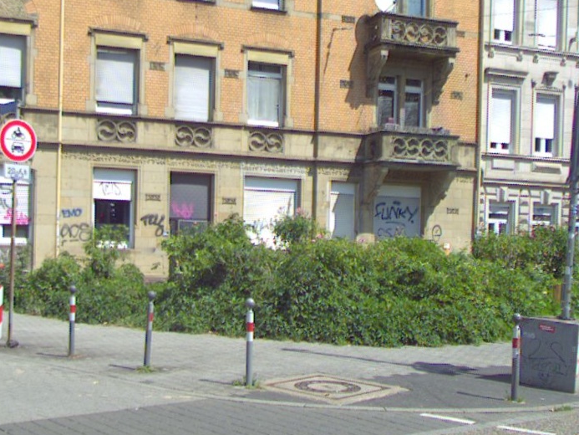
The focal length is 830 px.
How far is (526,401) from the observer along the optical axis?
29.1ft

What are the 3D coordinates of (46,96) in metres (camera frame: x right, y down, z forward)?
(-6.55, -3.14, 21.84)

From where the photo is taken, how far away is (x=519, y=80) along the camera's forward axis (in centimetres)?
2917

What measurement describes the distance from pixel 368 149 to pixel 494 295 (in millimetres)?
11026

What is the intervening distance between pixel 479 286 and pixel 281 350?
14.7 feet

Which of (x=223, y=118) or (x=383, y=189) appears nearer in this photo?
(x=223, y=118)

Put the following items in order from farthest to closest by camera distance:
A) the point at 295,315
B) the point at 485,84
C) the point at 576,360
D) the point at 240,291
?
the point at 485,84 > the point at 240,291 > the point at 295,315 > the point at 576,360

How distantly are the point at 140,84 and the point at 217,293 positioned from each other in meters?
10.6

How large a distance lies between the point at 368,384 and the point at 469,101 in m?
20.0

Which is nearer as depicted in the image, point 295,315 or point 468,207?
point 295,315

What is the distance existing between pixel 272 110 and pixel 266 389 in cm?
1716

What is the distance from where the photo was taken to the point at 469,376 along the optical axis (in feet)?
33.9

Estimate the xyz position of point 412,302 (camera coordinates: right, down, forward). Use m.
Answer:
(2.02, 1.37, 14.20)

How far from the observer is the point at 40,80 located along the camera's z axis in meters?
21.8

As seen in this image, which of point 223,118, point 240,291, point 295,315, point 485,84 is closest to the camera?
point 295,315

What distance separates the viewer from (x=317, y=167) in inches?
1007

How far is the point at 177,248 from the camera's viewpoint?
16.3 metres

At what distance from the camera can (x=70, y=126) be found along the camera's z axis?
73.1 feet

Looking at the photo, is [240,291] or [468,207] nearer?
[240,291]

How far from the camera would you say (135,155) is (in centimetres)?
2307

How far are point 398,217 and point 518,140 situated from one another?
5.28 metres

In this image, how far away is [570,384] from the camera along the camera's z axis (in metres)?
9.79

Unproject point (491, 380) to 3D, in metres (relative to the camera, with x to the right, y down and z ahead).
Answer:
(2.36, 1.86, 10.14)
